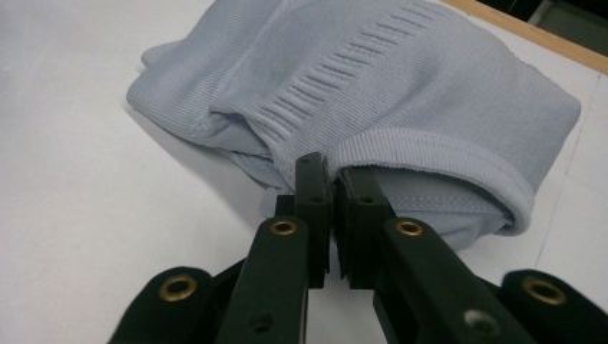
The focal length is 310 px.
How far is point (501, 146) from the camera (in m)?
0.110
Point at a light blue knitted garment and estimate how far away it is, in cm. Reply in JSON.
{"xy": [372, 82], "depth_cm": 9.7}
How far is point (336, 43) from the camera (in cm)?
10.9
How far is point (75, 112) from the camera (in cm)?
15.6
